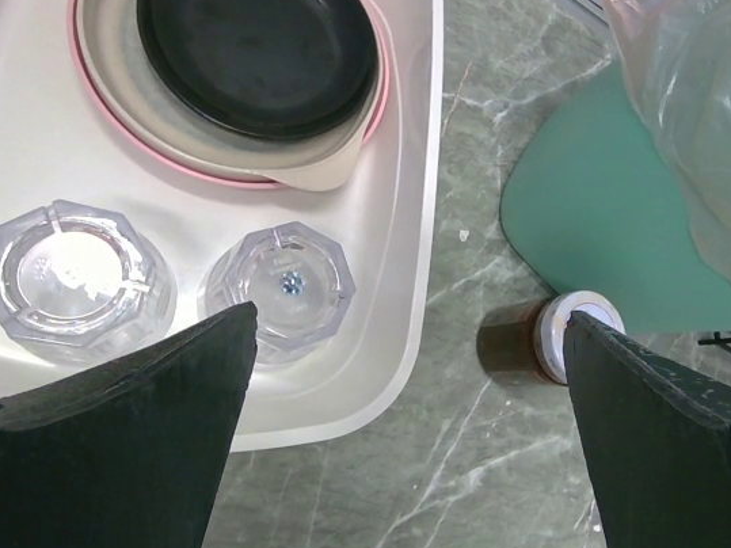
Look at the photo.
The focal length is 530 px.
How much left-right adjustment before the fingers are lined up with the white tub at <58, 151>?
21.6 cm left.
How far do the arm's fingertips sit from the black bowl at <255, 31>?
28.2 cm.
How far from the camera would you say the white tub at <58, 151> is?
31.2 cm.
